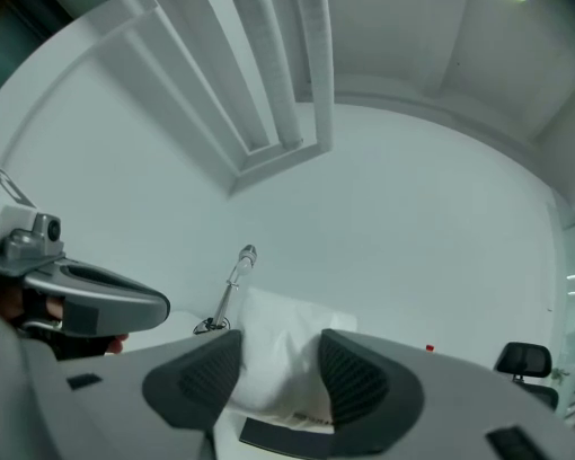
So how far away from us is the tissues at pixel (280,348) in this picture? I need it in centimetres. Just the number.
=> 9.9
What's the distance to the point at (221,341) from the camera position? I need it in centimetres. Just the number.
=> 8.5
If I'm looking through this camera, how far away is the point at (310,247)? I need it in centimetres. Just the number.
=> 77.9
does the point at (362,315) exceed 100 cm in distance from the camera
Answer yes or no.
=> No
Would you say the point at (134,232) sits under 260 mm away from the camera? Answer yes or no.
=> No
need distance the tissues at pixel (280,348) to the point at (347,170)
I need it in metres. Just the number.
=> 0.949
